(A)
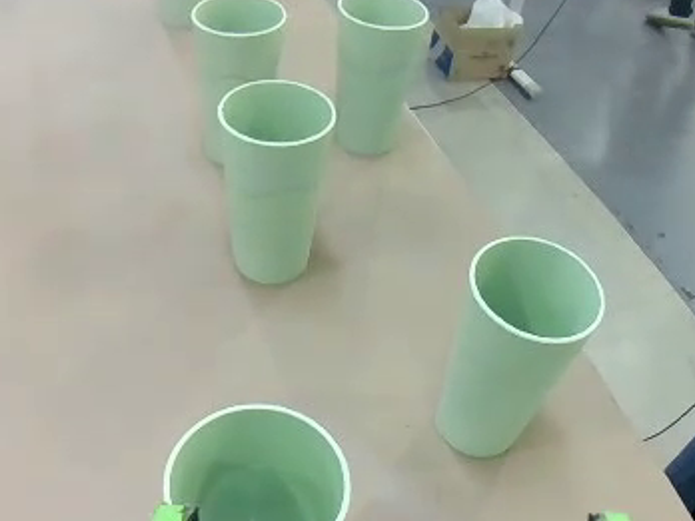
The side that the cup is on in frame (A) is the right.
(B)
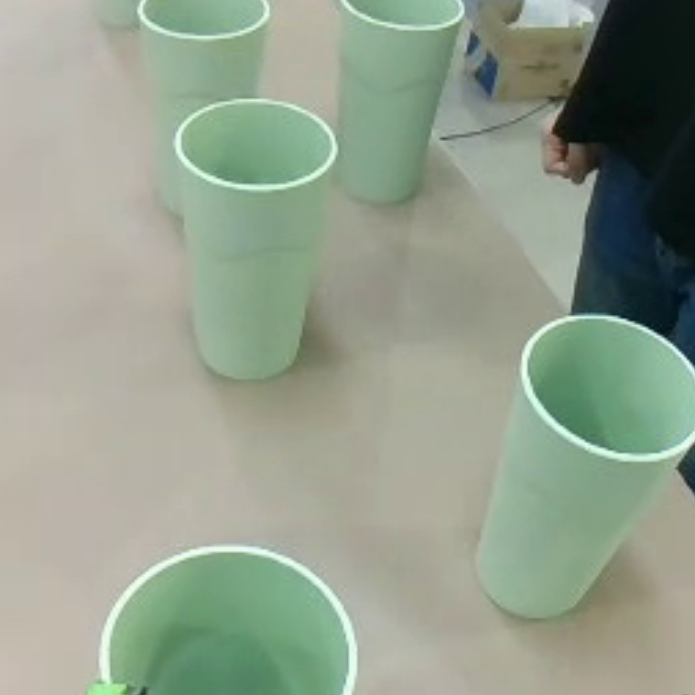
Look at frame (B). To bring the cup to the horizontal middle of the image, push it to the left.
